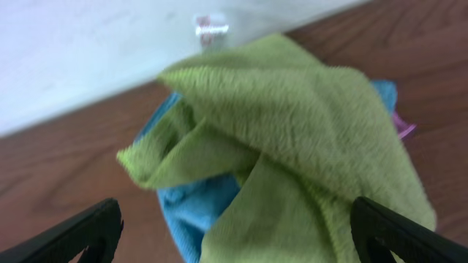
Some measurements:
**Question:** What's the forward offset of the blue cloth at (194,201) from the fingertips along the tool axis (cm)? No need to be exact.
**Answer:** 5 cm

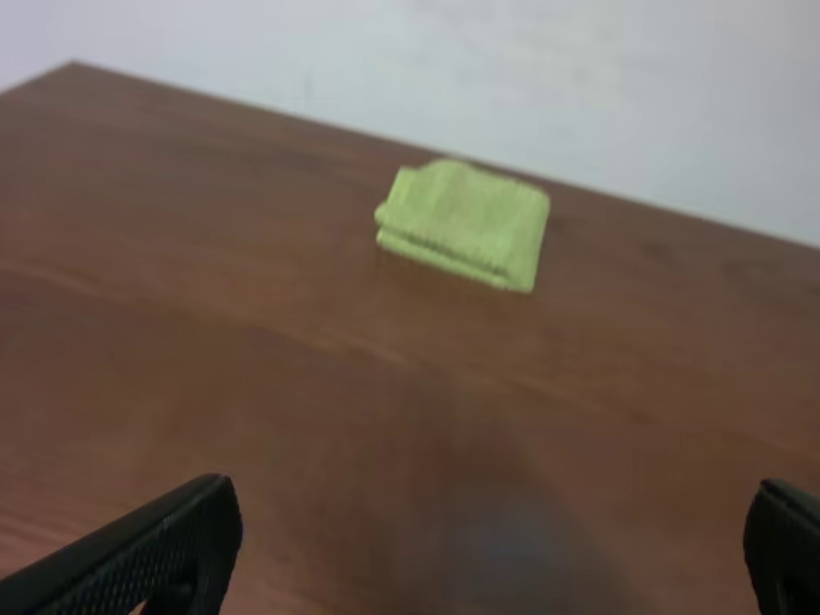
**Question:** What's the forward offset of the green cloth at (462,216) from the fingertips along the tool axis (cm)? No need to be exact.
**Answer:** 44 cm

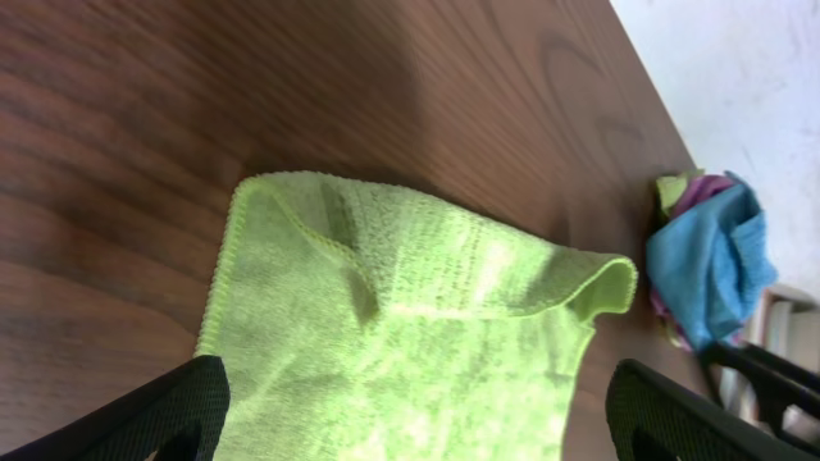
**Question:** What's the forward offset of the blue cloth at (710,269) from the fingertips along the tool axis (cm)? No need to be exact.
**Answer:** 29 cm

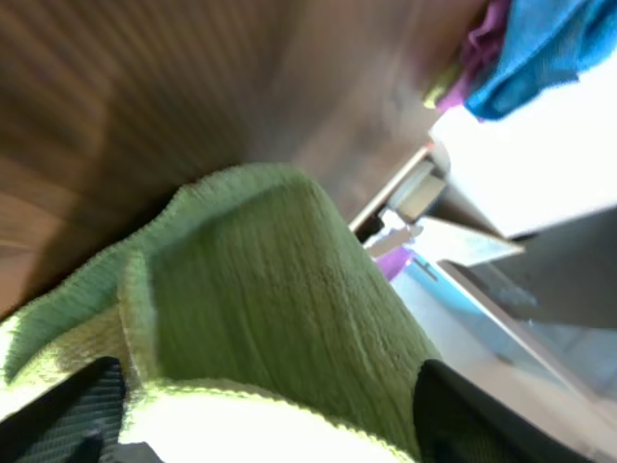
**Question:** What's the forward offset of the purple cloth at (482,46) from the fingertips along the tool axis (cm)? No need to be exact.
**Answer:** 34 cm

